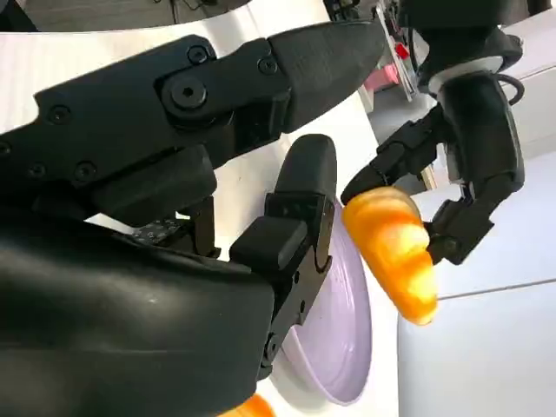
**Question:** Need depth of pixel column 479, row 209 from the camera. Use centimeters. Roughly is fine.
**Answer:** about 23 centimeters

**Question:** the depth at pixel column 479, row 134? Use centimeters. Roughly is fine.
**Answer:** about 22 centimeters

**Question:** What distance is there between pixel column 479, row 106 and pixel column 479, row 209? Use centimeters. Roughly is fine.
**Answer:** about 7 centimeters

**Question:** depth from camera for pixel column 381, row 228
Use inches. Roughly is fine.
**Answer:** about 9 inches

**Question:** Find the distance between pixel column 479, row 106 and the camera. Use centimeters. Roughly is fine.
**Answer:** about 22 centimeters

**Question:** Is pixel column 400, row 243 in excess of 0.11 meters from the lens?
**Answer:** yes

